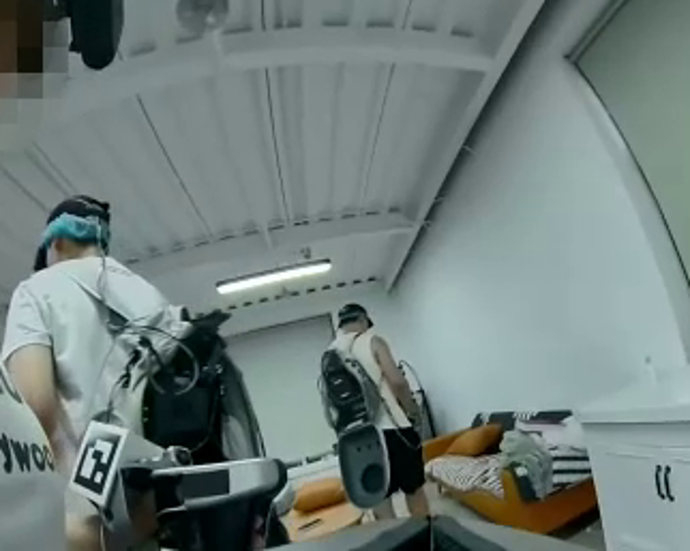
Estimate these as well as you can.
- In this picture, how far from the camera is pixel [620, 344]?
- Pixel [620, 344] sits about 1133 mm away.
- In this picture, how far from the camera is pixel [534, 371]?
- Pixel [534, 371] sits about 1820 mm away.
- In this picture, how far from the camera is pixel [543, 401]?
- Pixel [543, 401] sits about 1737 mm away.
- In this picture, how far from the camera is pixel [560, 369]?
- Pixel [560, 369] sits about 1560 mm away.
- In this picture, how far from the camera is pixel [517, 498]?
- Pixel [517, 498] sits about 1063 mm away.
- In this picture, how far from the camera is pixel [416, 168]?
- Pixel [416, 168] sits about 2802 mm away.
